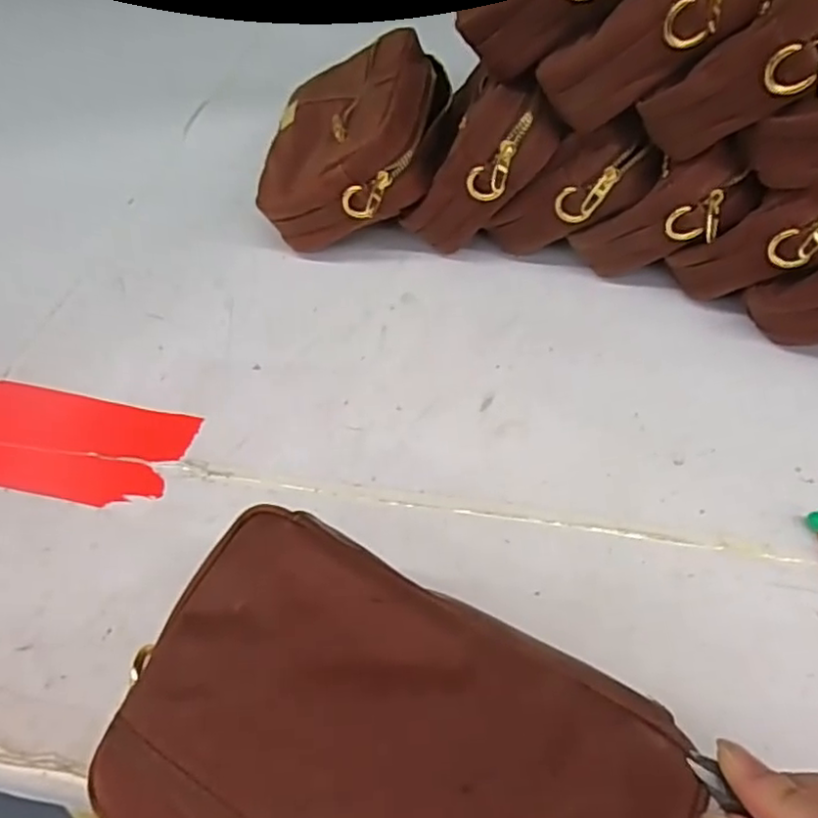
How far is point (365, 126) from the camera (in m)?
0.459
